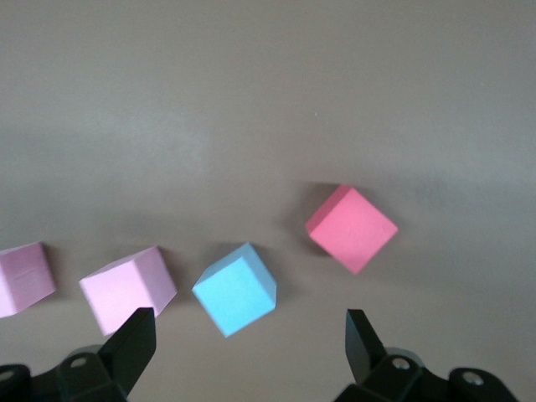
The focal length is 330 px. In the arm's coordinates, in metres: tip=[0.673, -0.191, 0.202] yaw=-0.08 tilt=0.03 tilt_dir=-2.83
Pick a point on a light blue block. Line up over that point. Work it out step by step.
Light blue block: pixel (235, 289)
Spot straight below the gripper: (267, 241)
Gap right in the picture ≈ -0.028 m
Gap up in the picture ≈ -0.033 m
Picture right, in the arm's axes = (cos(yaw), sin(yaw)) = (cos(-0.08), sin(-0.08)) = (0.997, -0.080)
Picture up, in the arm's axes = (-sin(yaw), cos(yaw)) = (0.080, 0.997)
Move = gap right × picture right + gap up × picture up = -0.028 × (0.997, -0.080) + (-0.033) × (0.080, 0.997) = (-0.031, -0.031) m
New position = tip + move = (0.673, -0.191) + (-0.031, -0.031) = (0.642, -0.222) m
Distance to move = √((-0.031)² + (-0.031)²) = 0.044 m
Lined up to begin with (within 0.02 m)? 0.044 ≥ 0.02, so no
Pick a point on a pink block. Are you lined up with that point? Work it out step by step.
Pink block: pixel (347, 226)
Spot straight below the gripper: (267, 241)
Gap right in the picture ≈ 0.078 m
Gap up in the picture ≈ 0.026 m
Picture right, in the arm's axes = (cos(yaw), sin(yaw)) = (cos(-0.08), sin(-0.08)) = (0.997, -0.080)
Picture up, in the arm's axes = (-sin(yaw), cos(yaw)) = (0.080, 0.997)
Move = gap right × picture right + gap up × picture up = 0.078 × (0.997, -0.080) + 0.026 × (0.080, 0.997) = (0.080, 0.020) m
New position = tip + move = (0.673, -0.191) + (0.080, 0.020) = (0.753, -0.171) m
Distance to move = √(0.080² + 0.020²) = 0.082 m
Lined up (within 0.02 m)? 0.082 ≥ 0.02, so no
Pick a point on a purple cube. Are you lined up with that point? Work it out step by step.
Purple cube: pixel (27, 282)
Spot straight below the gripper: (267, 241)
Gap right in the picture ≈ -0.261 m
Gap up in the picture ≈ -0.035 m
Picture right, in the arm's axes = (cos(yaw), sin(yaw)) = (cos(-0.08), sin(-0.08)) = (0.997, -0.080)
Picture up, in the arm's axes = (-sin(yaw), cos(yaw)) = (0.080, 0.997)
Move = gap right × picture right + gap up × picture up = -0.261 × (0.997, -0.080) + (-0.035) × (0.080, 0.997) = (-0.263, -0.014) m
New position = tip + move = (0.673, -0.191) + (-0.263, -0.014) = (0.410, -0.205) m
Distance to move = √((-0.263)² + (-0.014)²) = 0.263 m
Lined up (within 0.02 m)? 0.263 ≥ 0.02, so no
